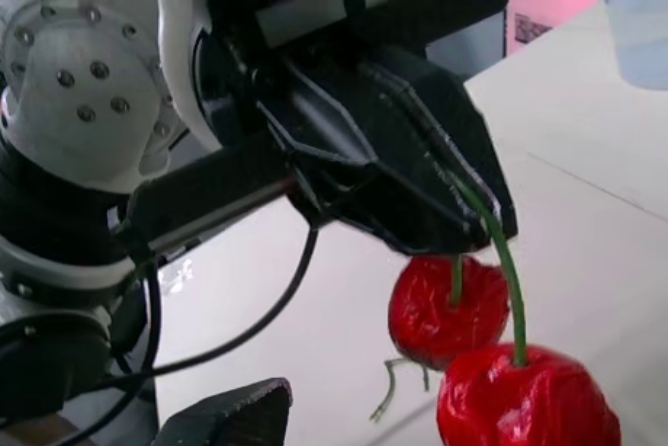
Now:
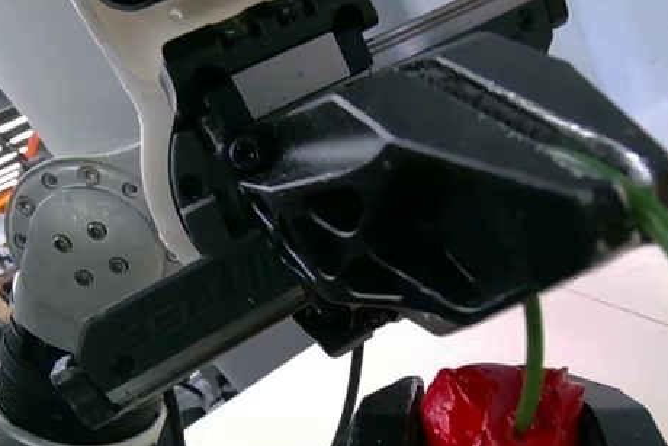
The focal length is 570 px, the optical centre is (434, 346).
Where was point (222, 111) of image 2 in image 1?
moved
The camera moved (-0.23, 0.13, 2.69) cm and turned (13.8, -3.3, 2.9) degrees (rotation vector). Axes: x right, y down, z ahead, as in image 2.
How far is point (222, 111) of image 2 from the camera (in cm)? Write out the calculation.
Same point in image 1: it moved, so can't triangulate
Depth: about 9.8 cm
